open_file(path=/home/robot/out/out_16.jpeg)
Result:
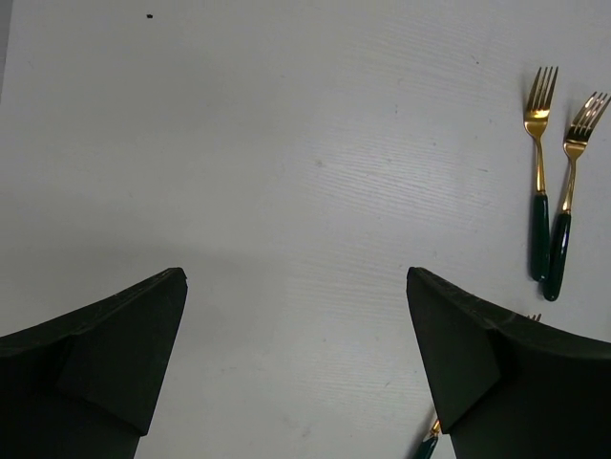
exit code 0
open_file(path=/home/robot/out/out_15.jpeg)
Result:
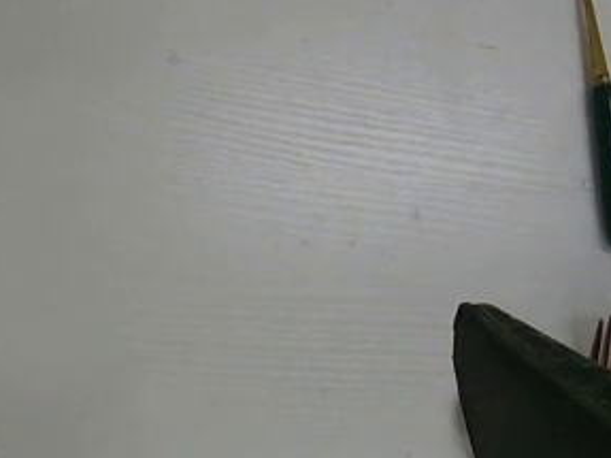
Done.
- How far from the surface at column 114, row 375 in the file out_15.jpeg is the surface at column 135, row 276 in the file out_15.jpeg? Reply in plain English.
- Straight-line distance, the surface at column 135, row 276 in the file out_15.jpeg to the surface at column 114, row 375 in the file out_15.jpeg: 4.4 cm.
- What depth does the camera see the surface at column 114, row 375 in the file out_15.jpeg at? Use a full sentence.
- The range from the camera to the surface at column 114, row 375 in the file out_15.jpeg is 35.2 cm.
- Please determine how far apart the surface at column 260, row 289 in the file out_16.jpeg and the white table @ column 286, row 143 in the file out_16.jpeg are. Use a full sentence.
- The distance of the surface at column 260, row 289 in the file out_16.jpeg from the white table @ column 286, row 143 in the file out_16.jpeg is about 12.4 cm.
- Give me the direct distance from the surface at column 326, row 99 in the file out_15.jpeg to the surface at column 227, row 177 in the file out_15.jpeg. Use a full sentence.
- The distance from the surface at column 326, row 99 in the file out_15.jpeg to the surface at column 227, row 177 in the file out_15.jpeg is 5.9 cm.
